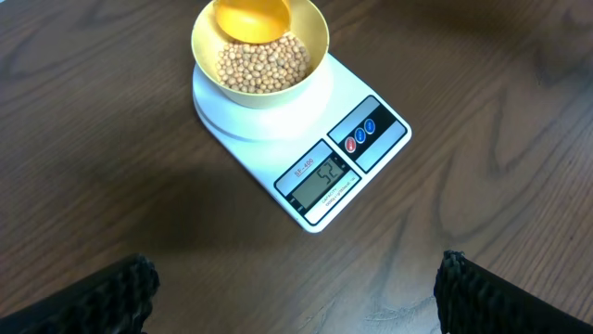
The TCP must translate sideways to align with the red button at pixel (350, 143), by 5.2 centimetres right.
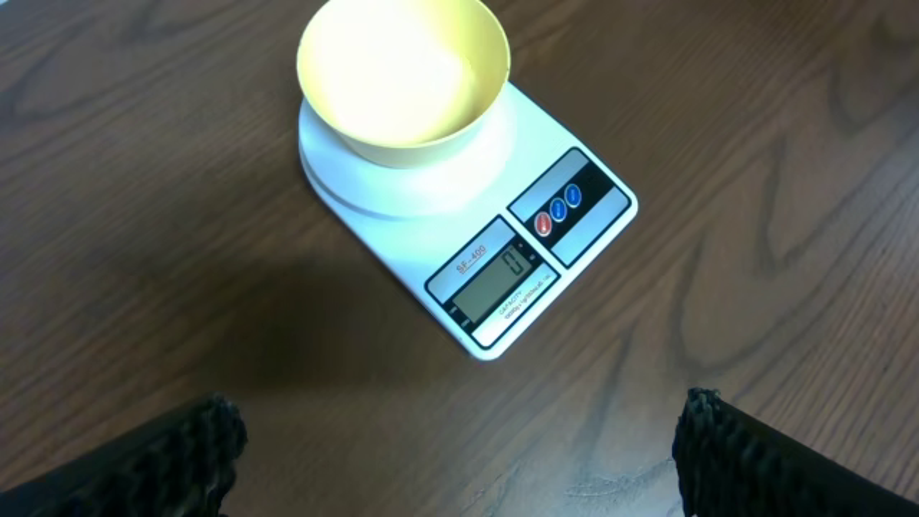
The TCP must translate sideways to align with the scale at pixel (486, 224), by 1.5 centimetres right.
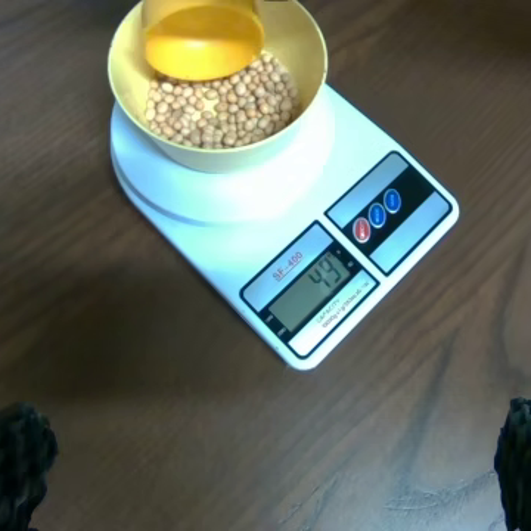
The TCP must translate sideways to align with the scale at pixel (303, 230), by 1.5 centimetres right.
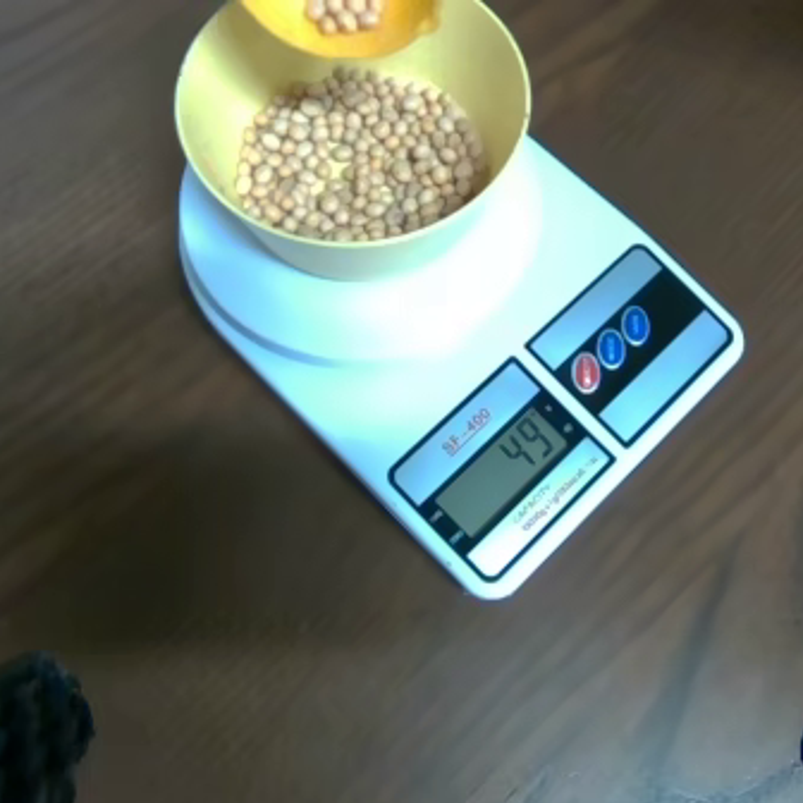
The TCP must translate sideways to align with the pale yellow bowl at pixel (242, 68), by 7.7 centimetres left.
